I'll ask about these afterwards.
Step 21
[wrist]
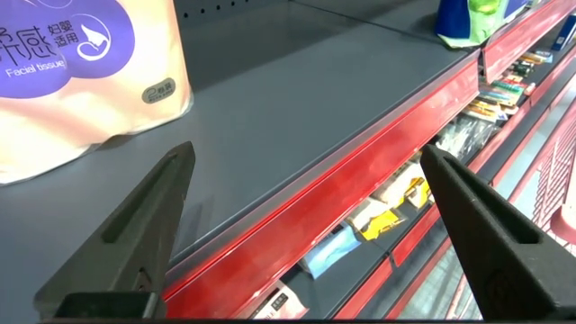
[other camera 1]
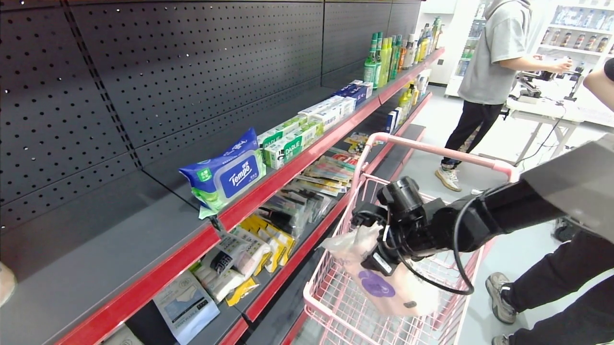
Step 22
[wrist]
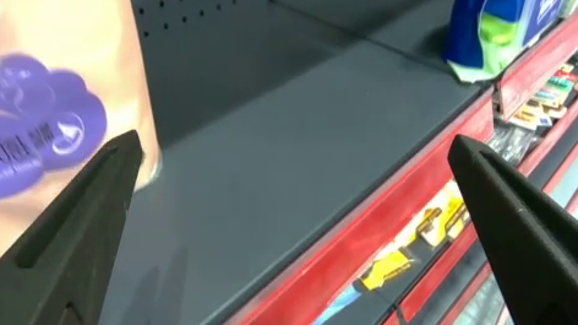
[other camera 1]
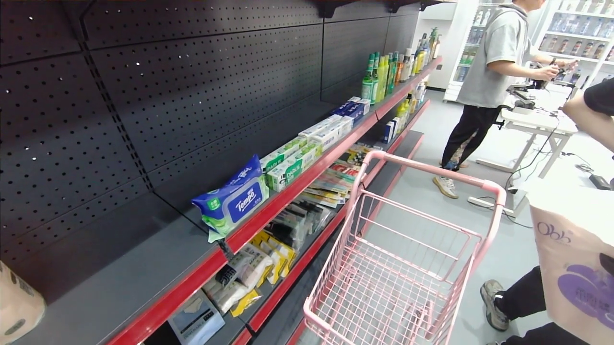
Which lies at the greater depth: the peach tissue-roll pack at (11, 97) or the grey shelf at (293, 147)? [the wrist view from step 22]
The grey shelf lies farther out.
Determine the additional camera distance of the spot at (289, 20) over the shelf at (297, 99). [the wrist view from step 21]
Depth difference is 13.8 cm.
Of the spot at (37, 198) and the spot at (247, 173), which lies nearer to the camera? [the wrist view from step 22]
The spot at (37, 198), it seems.
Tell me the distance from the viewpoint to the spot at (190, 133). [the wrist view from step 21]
Approximately 21.0 cm.
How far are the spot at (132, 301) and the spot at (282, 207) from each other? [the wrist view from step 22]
They're about 10.2 cm apart.
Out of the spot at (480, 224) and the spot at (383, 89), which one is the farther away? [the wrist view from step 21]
It would be the spot at (383, 89).
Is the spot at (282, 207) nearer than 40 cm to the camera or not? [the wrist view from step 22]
yes
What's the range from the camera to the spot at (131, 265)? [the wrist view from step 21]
Roughly 7.5 cm.
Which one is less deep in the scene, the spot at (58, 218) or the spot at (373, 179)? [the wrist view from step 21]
The spot at (58, 218) is in front.
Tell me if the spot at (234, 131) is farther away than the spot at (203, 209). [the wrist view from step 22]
yes
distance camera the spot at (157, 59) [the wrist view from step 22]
I'd estimate 38.2 cm.
